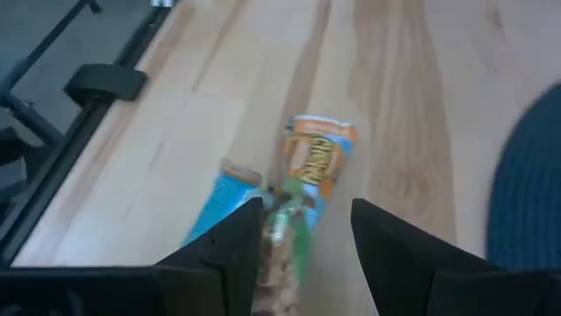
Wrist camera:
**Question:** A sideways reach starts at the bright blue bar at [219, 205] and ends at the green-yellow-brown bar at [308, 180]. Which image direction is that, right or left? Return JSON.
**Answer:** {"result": "right"}

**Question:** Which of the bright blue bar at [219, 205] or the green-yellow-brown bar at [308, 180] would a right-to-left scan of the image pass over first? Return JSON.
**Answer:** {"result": "the green-yellow-brown bar"}

